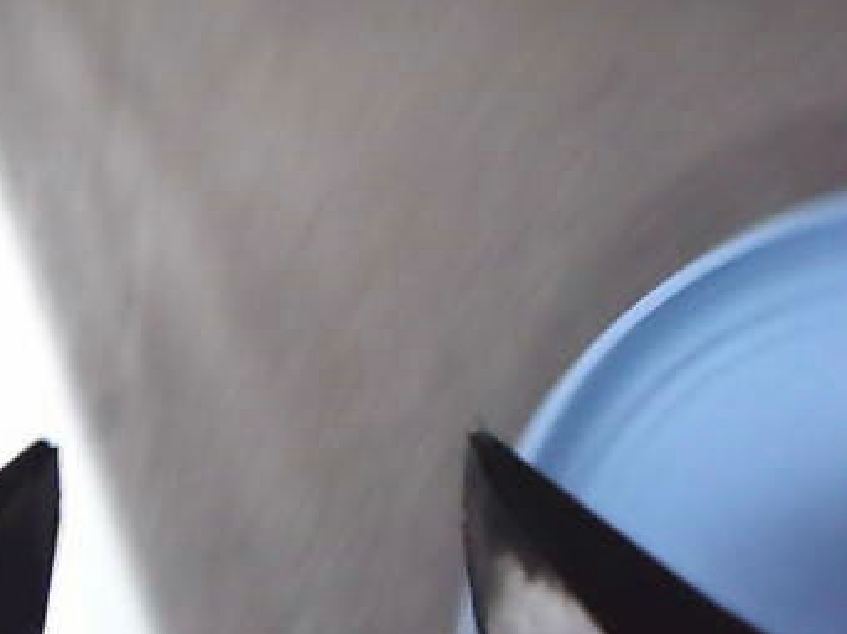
Please find the distance between the blue plate seen at (835, 434) and the gripper's fingertips.
15.5 cm
